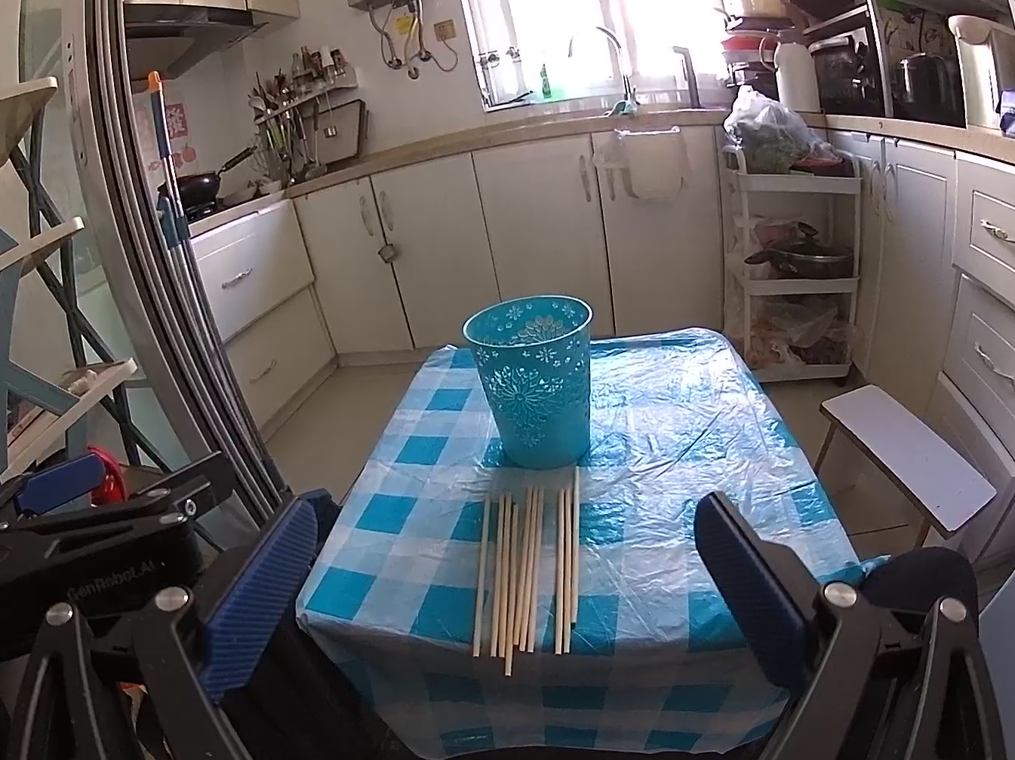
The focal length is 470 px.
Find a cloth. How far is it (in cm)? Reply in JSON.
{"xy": [658, 670], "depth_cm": 29.7}
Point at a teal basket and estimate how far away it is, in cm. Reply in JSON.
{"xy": [545, 401], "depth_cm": 45.2}
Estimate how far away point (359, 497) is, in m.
0.505
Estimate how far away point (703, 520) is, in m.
0.107
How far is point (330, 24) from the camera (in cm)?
157.4
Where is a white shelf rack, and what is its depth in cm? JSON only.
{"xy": [742, 187], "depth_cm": 97.3}
